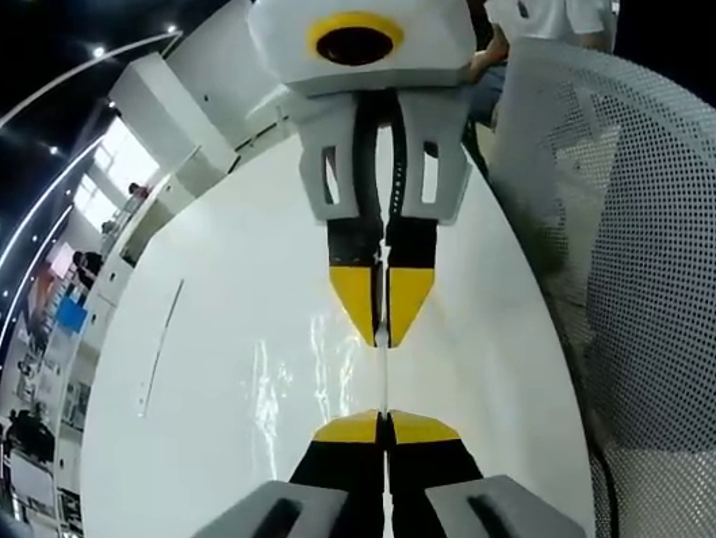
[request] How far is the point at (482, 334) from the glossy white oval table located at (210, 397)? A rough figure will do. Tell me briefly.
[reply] About 0.32 m.
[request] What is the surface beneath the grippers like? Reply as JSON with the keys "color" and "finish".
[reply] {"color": "white", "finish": "glossy"}
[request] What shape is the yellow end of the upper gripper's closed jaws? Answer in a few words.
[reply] A downward-pointing triangle, split down the middle
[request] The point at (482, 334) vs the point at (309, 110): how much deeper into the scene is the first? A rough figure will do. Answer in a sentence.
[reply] The gap is 0.08 m.
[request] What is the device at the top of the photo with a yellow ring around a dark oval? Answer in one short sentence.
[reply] It is a white robotic gripper with yellow-tipped jaws.
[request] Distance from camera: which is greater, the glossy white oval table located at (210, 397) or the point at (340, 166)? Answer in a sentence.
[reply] It's the glossy white oval table located at (210, 397).
